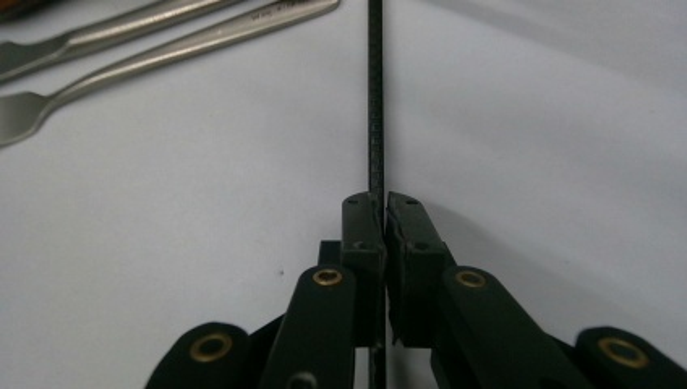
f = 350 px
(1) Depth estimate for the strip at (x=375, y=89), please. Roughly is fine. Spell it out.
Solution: Thirteen centimetres.
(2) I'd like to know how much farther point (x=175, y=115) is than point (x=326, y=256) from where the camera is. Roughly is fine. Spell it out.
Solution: Six centimetres.
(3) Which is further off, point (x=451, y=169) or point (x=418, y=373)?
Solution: Point (x=451, y=169).
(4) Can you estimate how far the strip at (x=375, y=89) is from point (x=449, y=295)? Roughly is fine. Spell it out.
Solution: Nine centimetres.
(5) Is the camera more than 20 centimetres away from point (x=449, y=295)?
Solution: No.
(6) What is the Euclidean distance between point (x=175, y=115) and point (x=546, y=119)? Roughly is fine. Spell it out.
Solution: Fourteen centimetres.
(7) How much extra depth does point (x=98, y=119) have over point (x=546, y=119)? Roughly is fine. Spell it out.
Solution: Two centimetres.
